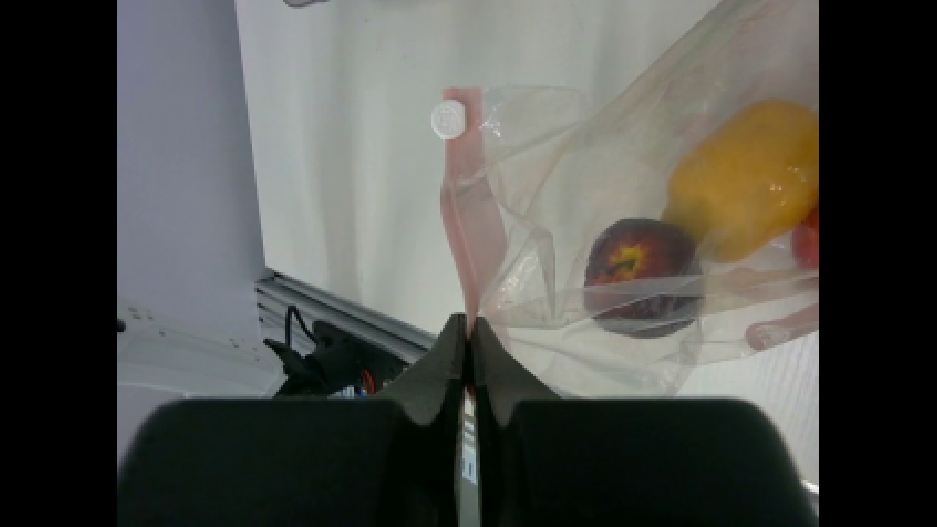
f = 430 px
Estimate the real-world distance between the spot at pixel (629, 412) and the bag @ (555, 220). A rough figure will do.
roughly 34 centimetres

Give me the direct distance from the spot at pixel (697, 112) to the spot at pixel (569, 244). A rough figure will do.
roughly 13 centimetres

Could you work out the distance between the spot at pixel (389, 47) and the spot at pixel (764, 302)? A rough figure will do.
roughly 42 centimetres

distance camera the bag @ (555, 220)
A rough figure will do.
roughly 36 centimetres

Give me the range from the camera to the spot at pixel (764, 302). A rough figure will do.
roughly 28 centimetres

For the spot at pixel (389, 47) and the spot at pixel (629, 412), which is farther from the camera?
the spot at pixel (389, 47)

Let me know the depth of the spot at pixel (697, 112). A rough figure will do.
roughly 29 centimetres

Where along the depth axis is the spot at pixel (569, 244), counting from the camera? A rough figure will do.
roughly 36 centimetres

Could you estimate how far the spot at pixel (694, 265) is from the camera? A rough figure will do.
roughly 28 centimetres

